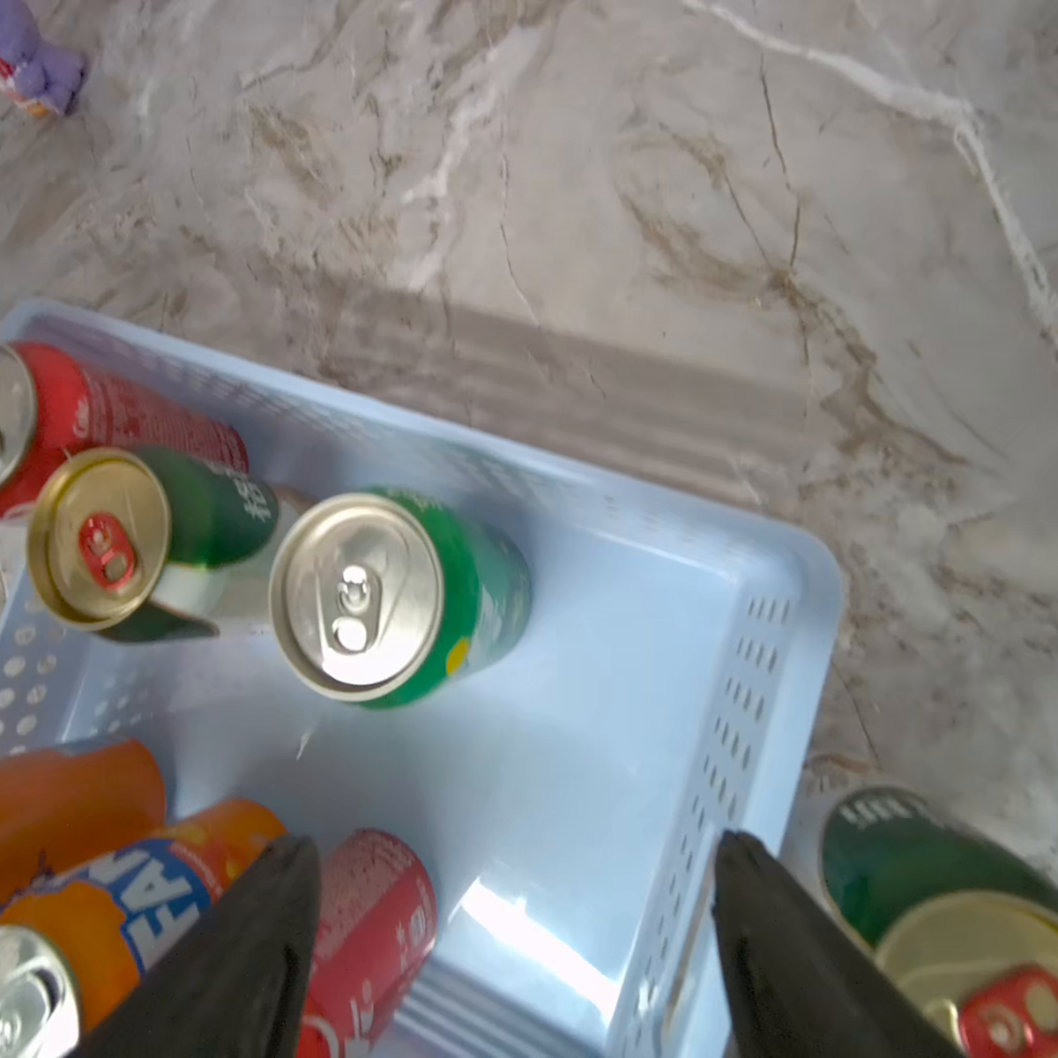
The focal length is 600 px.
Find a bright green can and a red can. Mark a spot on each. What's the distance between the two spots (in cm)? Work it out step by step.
Bright green can: pixel (401, 592), depth ≈ 16.9 cm
Red can: pixel (8, 409), depth ≈ 20.7 cm
Gap across the image ≈ 15.5 cm
Depth gap = 20.7 - 16.9 = 3.8 cm
Straight-line distance = √(gap across the image² + depth gap²) = √(15.5² + 3.8²) = 16.0 cm
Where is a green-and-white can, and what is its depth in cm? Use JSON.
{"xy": [154, 531], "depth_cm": 18.8}
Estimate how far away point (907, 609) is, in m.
0.244
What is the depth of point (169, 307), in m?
0.338
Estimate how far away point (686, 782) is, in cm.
25.0
